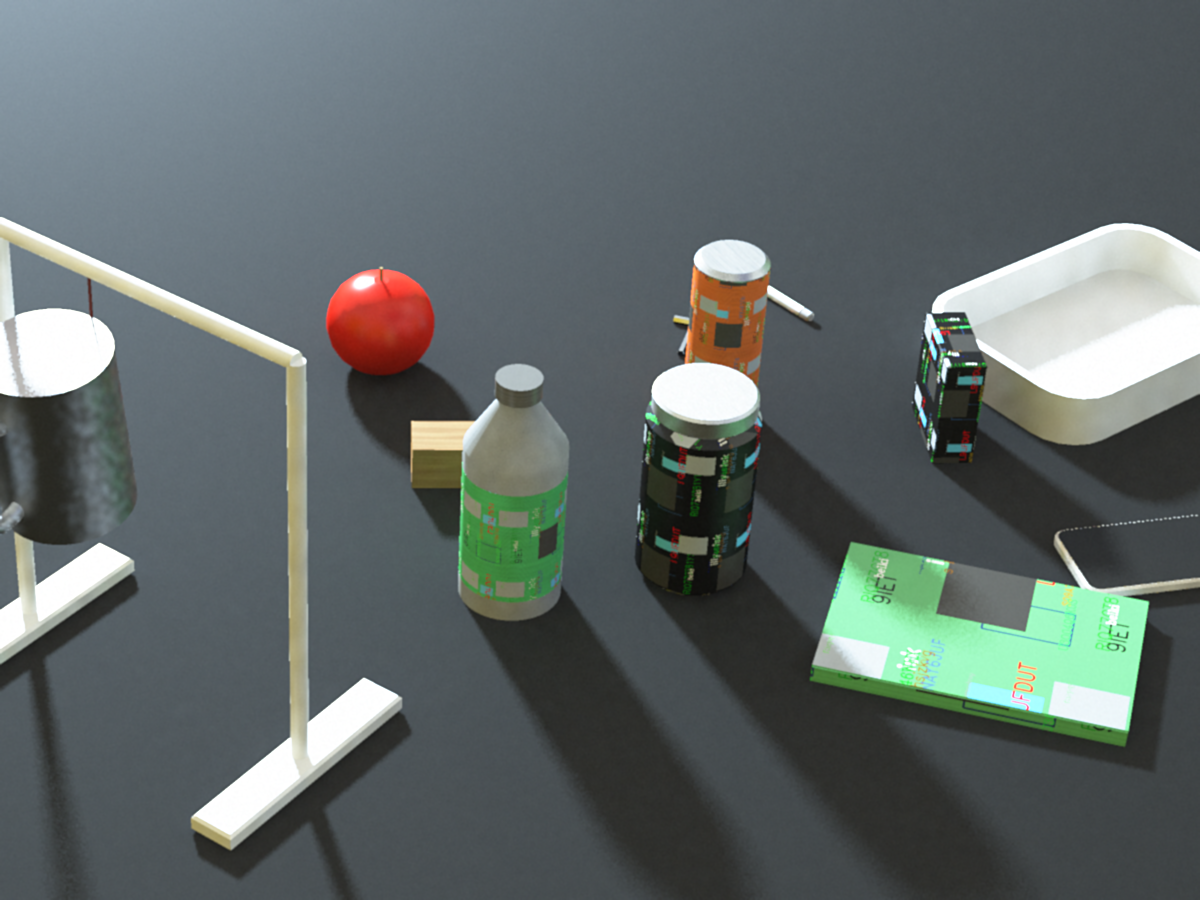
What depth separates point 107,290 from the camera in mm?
2055

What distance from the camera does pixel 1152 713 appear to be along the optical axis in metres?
1.717

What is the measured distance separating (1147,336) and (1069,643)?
1.337 feet

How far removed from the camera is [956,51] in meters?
2.467

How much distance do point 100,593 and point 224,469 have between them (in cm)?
15.9

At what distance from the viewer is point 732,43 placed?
96.63 inches

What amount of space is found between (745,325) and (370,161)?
479mm

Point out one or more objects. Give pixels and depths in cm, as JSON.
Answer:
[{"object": "block", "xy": [437, 453], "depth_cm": 185.5}, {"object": "jar", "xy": [698, 479], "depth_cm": 172.8}]

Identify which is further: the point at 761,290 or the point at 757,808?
the point at 761,290

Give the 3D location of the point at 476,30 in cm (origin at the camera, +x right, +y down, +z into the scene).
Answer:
(-11.1, -37.7, 244.7)

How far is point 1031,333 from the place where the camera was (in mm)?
2074

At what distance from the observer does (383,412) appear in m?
1.943

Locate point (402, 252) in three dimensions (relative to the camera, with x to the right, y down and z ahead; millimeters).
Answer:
(-154, -154, 2125)

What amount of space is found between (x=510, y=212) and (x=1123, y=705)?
2.354 ft

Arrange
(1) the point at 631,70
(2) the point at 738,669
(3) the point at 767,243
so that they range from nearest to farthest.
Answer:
(2) the point at 738,669, (3) the point at 767,243, (1) the point at 631,70

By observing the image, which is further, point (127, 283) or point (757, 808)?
point (757, 808)

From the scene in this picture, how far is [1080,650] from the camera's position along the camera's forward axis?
5.728 feet

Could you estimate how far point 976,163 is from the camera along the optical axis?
2.296 m
